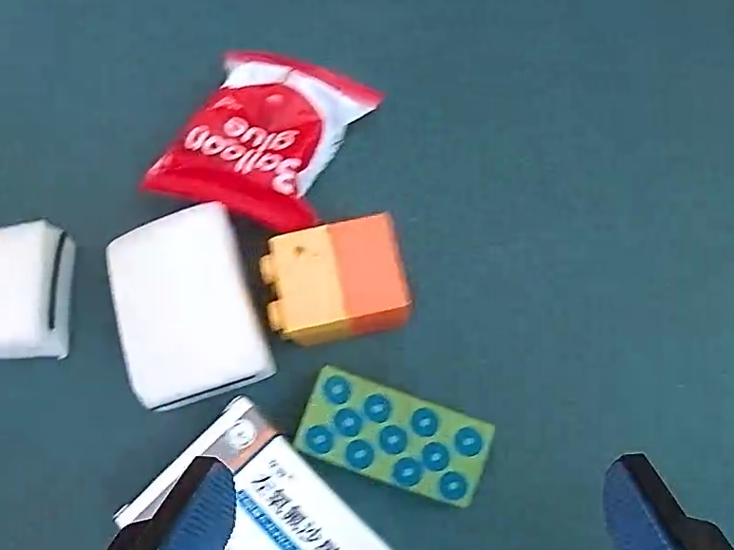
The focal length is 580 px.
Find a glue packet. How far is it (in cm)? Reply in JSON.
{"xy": [253, 151], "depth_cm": 19.3}
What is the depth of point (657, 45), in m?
0.248
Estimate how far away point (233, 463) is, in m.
0.171
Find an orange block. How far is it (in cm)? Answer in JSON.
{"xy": [337, 279], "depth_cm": 17.6}
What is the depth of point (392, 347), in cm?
20.2
